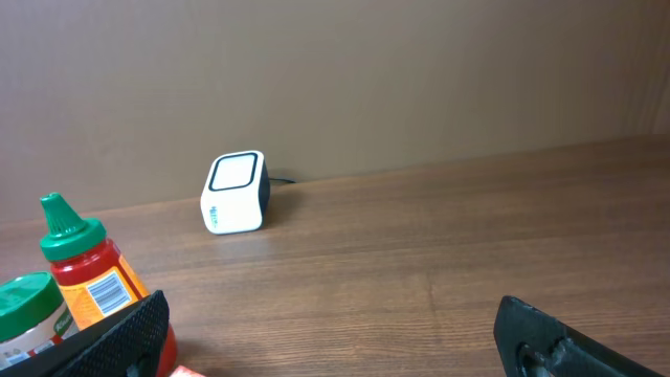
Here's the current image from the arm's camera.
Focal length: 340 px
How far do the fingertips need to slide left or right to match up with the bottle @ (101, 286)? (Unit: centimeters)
17.5 left

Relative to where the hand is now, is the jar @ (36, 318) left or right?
left

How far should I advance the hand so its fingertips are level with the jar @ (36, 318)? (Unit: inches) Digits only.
5.6

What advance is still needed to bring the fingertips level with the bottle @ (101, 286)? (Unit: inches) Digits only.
5.0

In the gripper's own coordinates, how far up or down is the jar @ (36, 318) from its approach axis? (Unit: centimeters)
15.2 down

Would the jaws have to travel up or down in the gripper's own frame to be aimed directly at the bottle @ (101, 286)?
down

